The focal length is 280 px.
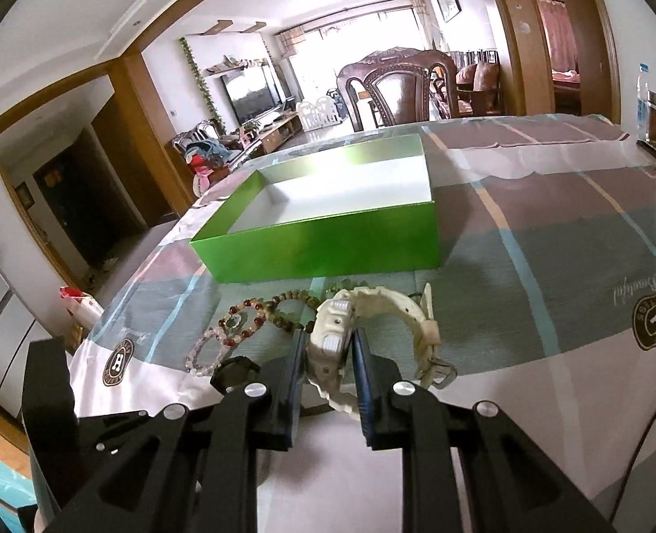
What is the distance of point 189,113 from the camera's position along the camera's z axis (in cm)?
294.6

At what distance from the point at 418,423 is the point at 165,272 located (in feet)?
1.621

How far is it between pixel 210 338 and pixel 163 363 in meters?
0.073

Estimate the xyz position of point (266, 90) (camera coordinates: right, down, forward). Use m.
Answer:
(-1.179, -3.365, 4.406)

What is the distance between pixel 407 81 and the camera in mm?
801

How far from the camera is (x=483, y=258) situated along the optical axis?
0.238 m

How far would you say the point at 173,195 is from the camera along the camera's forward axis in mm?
2988

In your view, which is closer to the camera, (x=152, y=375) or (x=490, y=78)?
(x=152, y=375)

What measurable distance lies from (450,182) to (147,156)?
349.9cm

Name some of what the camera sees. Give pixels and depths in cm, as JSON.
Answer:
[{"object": "white watch", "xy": [335, 334], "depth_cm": 11.2}]

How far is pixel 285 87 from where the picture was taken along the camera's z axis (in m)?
4.946

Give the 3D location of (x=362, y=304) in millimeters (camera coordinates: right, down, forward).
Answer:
(17, 19, 137)

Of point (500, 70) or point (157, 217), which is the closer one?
point (500, 70)

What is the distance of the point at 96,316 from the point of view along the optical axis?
1.694 metres

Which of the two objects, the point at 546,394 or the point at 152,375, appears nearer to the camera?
the point at 546,394

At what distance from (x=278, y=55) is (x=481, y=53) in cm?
446.9

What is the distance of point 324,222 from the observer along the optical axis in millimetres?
239

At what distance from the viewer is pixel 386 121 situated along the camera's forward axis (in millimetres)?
912
